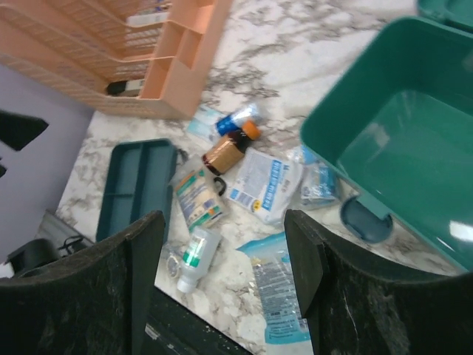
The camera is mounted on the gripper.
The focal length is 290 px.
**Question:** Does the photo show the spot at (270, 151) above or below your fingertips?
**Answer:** above

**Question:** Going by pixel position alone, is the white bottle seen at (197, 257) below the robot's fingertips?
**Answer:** yes

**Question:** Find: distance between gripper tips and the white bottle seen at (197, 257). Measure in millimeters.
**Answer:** 306

